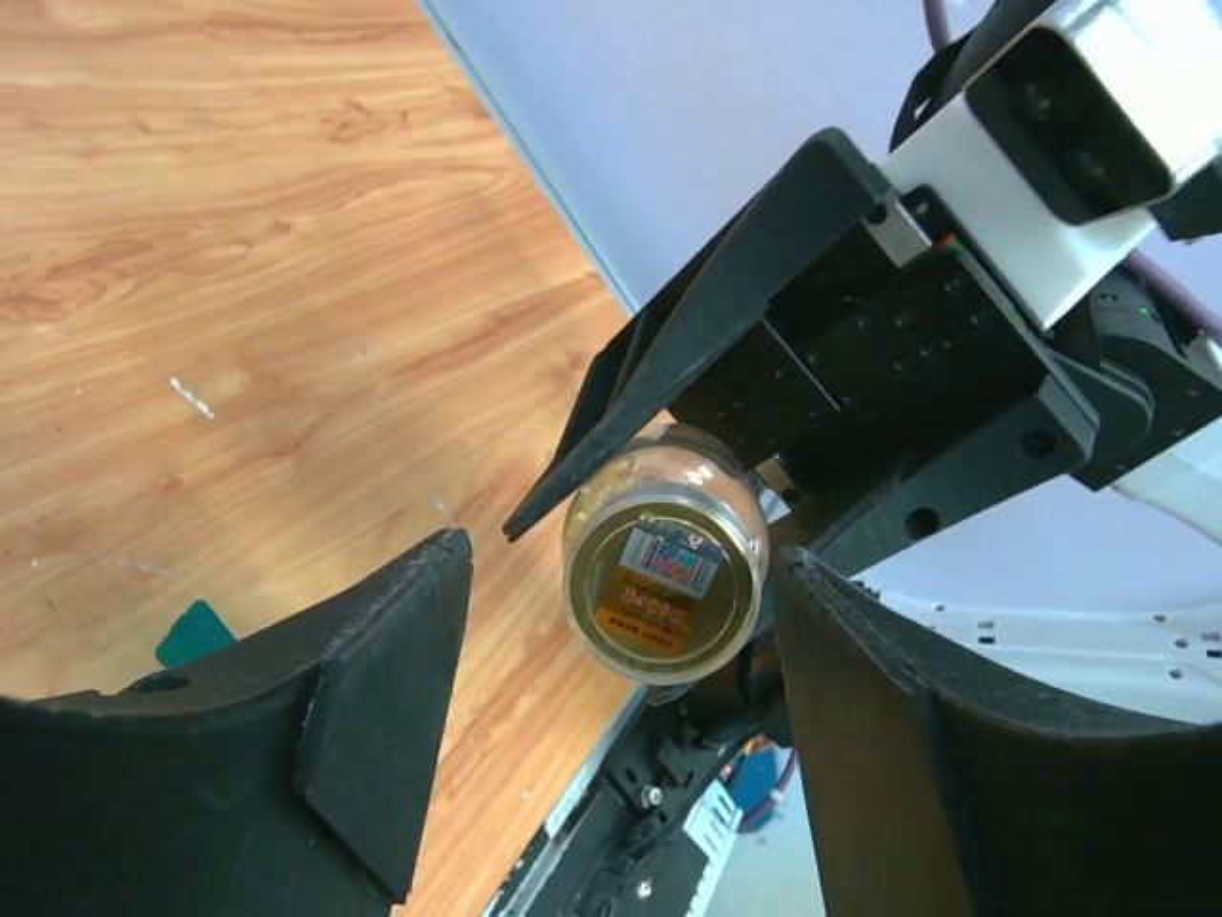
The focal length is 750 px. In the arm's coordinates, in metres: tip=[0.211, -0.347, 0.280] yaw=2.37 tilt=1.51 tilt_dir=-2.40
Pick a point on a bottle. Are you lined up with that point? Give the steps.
Bottle: at (663, 545)
Going straight down, the gripper lands at: (619, 558)
Error right in the picture: about 0.004 m
Error up in the picture: about 0.001 m
Picture right, in the arm's axes = (cos(yaw), sin(yaw)) = (cos(2.37), sin(2.37)) = (-0.717, 0.697)
Picture up, in the arm's axes = (-sin(yaw), cos(yaw)) = (-0.697, -0.717)
Move = error right * picture right + error up * picture up = 0.004 * (-0.717, 0.697) + 0.001 * (-0.697, -0.717) = (-0.004, 0.002) m
Goal = tip + move = (0.211, -0.347) + (-0.004, 0.002) = (0.207, -0.345) m
Length of the move = sqrt((-0.004)^2 + 0.002^2) = 0.004 m
Lined up (within 0.02 m)? 0.004 < 0.02, so yes
